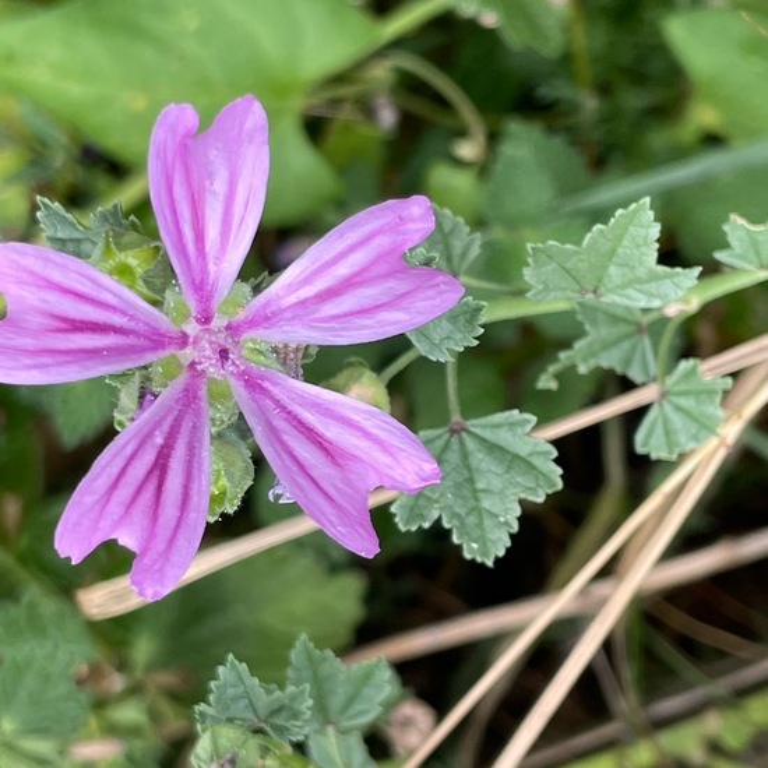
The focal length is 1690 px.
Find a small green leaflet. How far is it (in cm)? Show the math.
Pixel: (609, 266)
Edges: (525, 270), (697, 267)
Span in pixels = √((697 − 525)² + (270 − 267)²) = 172 px
Physical span ≈ 2.0 cm
Distance from the camera = focal length × physical span / span in pixels = 1690 × 2.0 / 172 = 19.7 cm
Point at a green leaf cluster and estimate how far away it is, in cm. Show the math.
Pixel: (629, 319)
Edges: (598, 226), (693, 447)
Span in pixels = √((693 − 598)² + (447 − 226)²) = 241 px
Physical span ≈ 2.8 cm
Distance from the camera = focal length × physical span / span in pixels = 1690 × 2.8 / 241 = 19.6 cm
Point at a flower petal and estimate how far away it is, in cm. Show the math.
Pixel: (148, 489)
Edges: (131, 584), (198, 374)
Span in pixels = √((198 − 131)² + (584 − 374)²) = 220 px
Physical span ≈ 2.3 cm
Distance from the camera = focal length × physical span / span in pixels = 1690 × 2.3 / 220 = 17.7 cm
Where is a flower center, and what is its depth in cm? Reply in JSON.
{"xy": [211, 349], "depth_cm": 18.3}
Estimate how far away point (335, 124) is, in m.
0.30
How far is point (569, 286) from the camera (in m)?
0.20
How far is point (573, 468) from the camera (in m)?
0.31
